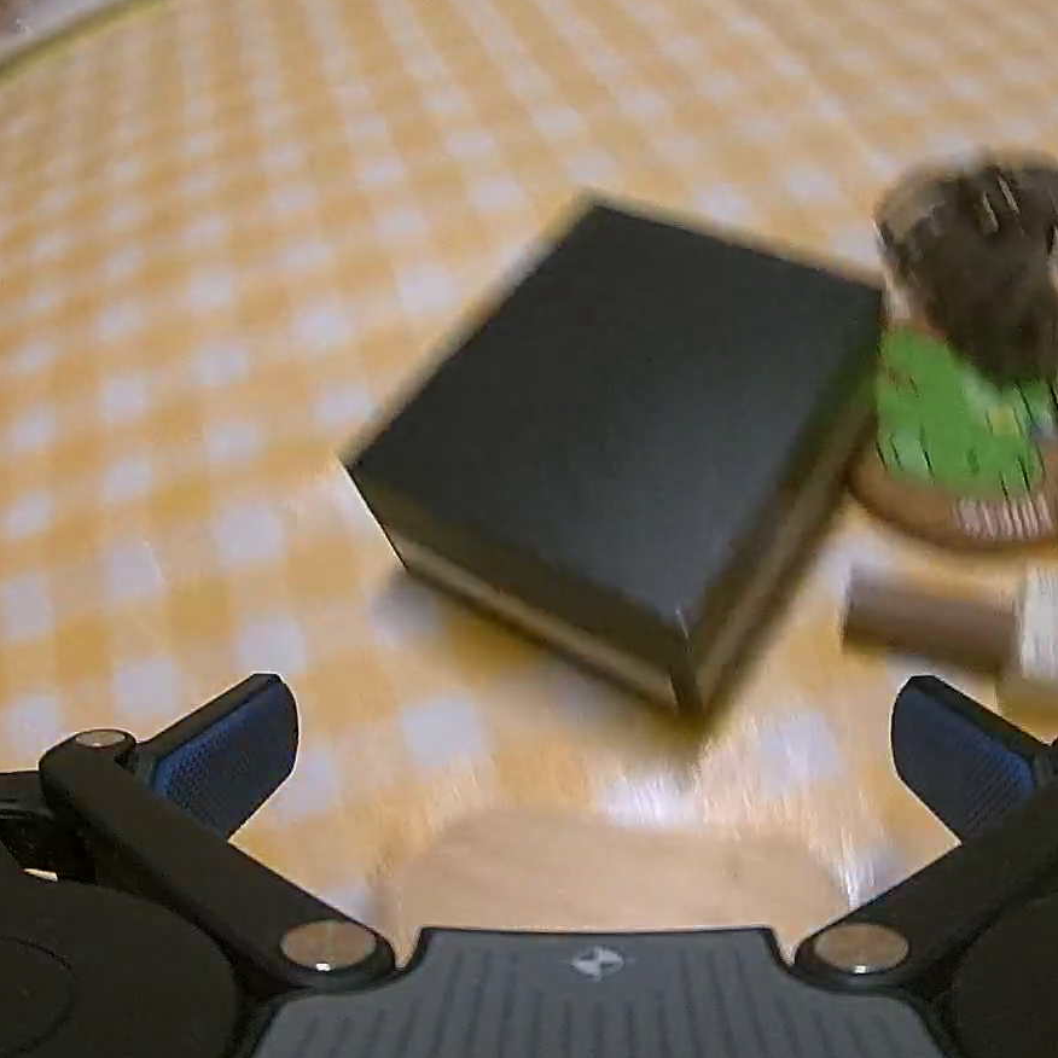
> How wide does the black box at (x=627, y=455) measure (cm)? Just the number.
10.3
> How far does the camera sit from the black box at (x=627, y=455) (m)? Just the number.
0.206
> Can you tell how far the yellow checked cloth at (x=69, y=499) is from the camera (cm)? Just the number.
27.6
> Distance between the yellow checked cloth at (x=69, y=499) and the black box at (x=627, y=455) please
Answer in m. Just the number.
0.202
